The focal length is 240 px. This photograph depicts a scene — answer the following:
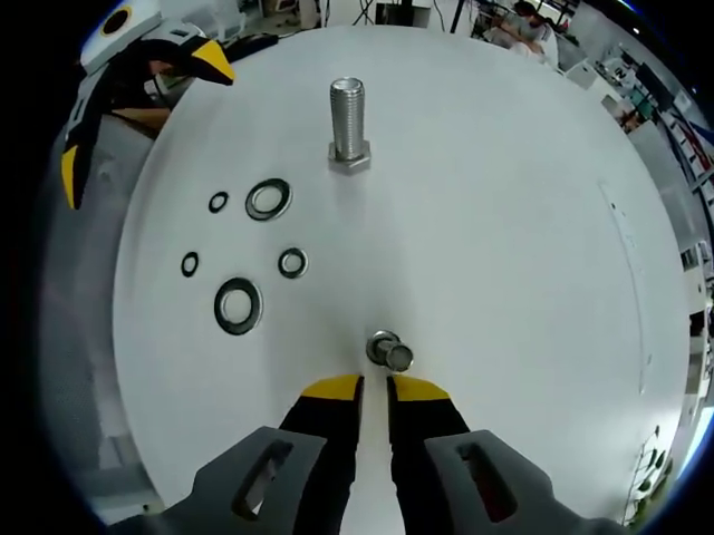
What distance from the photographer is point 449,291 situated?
0.451 feet

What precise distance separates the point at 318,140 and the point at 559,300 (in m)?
0.230

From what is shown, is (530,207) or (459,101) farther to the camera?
(459,101)

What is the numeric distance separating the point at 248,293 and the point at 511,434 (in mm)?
201

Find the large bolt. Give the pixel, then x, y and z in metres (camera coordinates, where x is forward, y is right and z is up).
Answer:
(348, 122), at (0.117, -0.010, 0.088)

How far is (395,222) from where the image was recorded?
0.488ft

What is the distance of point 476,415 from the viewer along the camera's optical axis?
0.117m

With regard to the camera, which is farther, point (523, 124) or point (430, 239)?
point (523, 124)

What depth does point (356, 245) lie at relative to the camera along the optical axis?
144 millimetres

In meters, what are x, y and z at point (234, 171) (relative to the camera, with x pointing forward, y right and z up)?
(0.160, -0.107, 0.084)

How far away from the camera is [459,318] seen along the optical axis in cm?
13.3

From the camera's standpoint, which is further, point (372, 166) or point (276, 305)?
point (372, 166)

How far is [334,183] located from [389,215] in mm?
46

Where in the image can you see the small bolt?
[389, 352]

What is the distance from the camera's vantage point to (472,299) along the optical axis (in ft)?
0.448

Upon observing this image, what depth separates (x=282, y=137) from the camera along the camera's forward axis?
16.9cm

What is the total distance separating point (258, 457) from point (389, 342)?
93 millimetres

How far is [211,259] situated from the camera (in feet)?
0.458

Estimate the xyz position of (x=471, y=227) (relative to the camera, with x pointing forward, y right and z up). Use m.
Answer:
(0.150, 0.073, 0.031)
